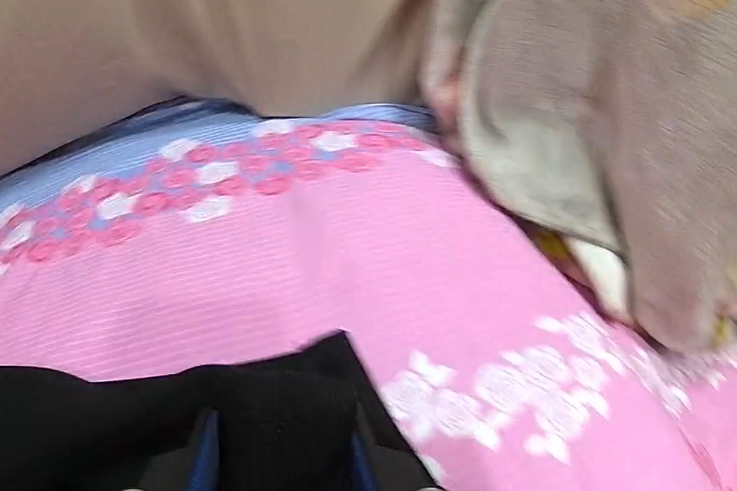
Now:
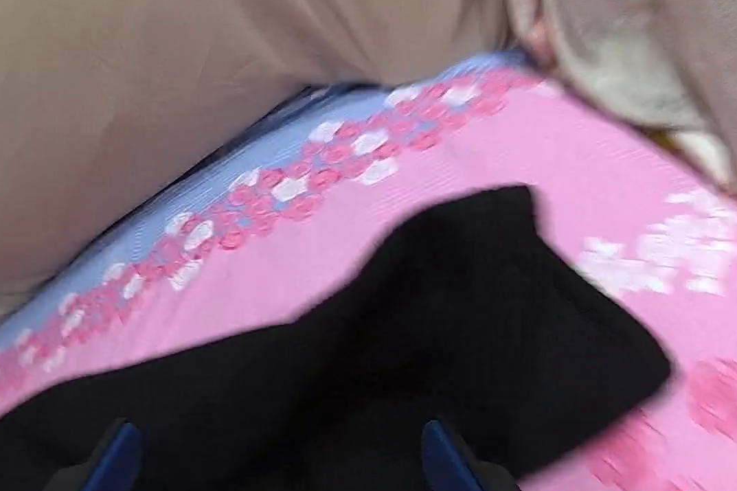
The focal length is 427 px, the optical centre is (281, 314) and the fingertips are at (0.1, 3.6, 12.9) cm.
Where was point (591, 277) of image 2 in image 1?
[397, 410]
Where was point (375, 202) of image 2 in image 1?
[191, 244]
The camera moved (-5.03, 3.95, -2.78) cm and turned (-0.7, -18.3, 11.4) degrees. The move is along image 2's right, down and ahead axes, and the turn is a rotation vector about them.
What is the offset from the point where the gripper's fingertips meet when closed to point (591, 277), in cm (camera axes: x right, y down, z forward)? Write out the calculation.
In image 1: (397, 410)
Lens distortion: too large to triangulate
Depth ≈ 17.5 cm
Right of the camera ≈ 15.8 cm
Down from the camera ≈ -1.9 cm
Offset = (right, down, depth) - fingertips = (15.8, -1.9, 17.5) - (0.1, 3.6, 12.9) = (15.7, -5.5, 4.6) cm
If I closed now, would that point be between the fingertips? no
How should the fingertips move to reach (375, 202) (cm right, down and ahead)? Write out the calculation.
In image 1: (191, 244)
Lens distortion: too large to triangulate
Depth ≈ 30.6 cm
Right of the camera ≈ 7.0 cm
Down from the camera ≈ -8.4 cm
Offset = (right, down, depth) - fingertips = (7.0, -8.4, 30.6) - (0.1, 3.6, 12.9) = (6.9, -12.0, 17.7) cm
If I closed now, would that point be between the fingertips? no
